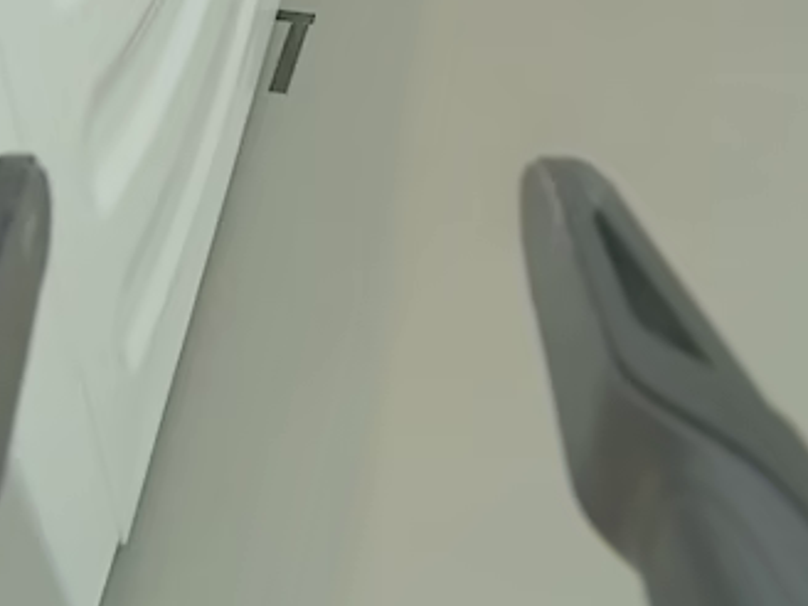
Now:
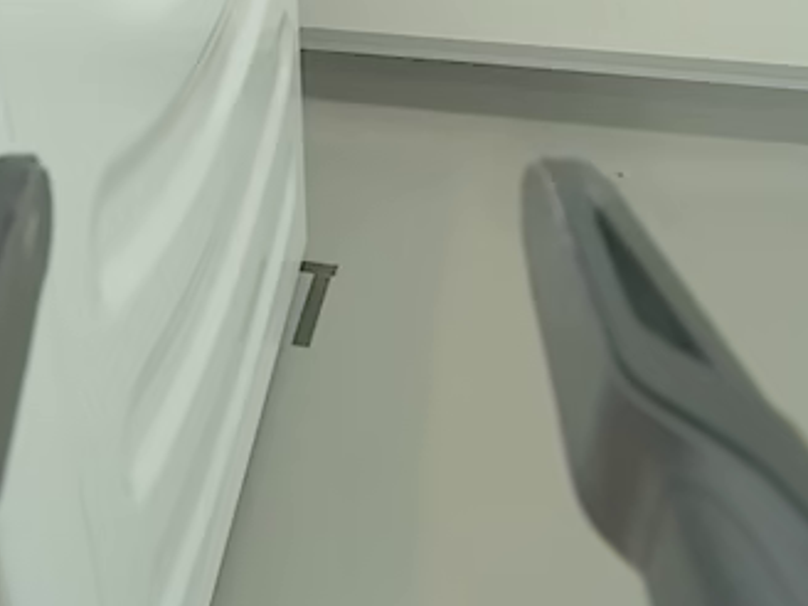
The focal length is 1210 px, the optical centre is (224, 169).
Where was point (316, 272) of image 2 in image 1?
[293, 20]
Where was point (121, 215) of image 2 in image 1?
out of view
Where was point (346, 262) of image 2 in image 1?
[324, 10]
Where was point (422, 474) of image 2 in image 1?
[399, 216]
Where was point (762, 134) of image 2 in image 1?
out of view
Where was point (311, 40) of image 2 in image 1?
out of view
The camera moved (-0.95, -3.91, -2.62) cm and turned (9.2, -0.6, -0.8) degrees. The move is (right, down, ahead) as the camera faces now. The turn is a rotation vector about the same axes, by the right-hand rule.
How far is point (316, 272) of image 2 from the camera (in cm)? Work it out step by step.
In image 1: (293, 20)
Lens distortion: small
Without the rotation = (293, 20) rotated by (-9.2, 0.6, 0.8) degrees = (306, 216)
Parallax in y = 216 − 272 = -56 px
Pixels from centre = 216 − 169 = 47 px
Depth = (focal length × move down − pixels from centre × move ahead) / parallax = (1210 × (-3.91) − 47 × (-2.62)) / (-56) = (-4731.1 − (-123.14)) / (-56) = -4607.96 / (-56) = 82.3 cm
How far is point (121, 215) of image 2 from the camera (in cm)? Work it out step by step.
In image 1: out of view, so can't triangulate
Depth by eye ≈ 42.2 cm
